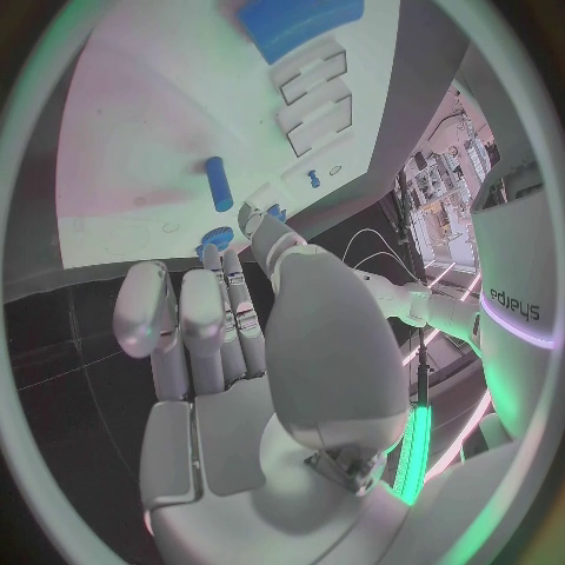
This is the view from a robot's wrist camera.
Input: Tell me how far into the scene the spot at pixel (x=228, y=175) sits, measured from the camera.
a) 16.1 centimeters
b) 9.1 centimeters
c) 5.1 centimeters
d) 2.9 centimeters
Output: a
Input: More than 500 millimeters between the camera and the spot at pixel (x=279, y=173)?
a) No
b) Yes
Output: a
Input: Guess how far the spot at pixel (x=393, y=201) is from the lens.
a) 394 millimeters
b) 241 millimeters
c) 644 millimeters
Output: c
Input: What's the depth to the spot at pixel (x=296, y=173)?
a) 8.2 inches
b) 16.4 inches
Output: a
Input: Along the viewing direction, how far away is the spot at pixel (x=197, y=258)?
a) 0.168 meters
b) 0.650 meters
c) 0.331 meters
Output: c
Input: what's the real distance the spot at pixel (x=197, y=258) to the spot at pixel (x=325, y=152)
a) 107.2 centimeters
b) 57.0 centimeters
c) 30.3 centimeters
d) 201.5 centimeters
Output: c
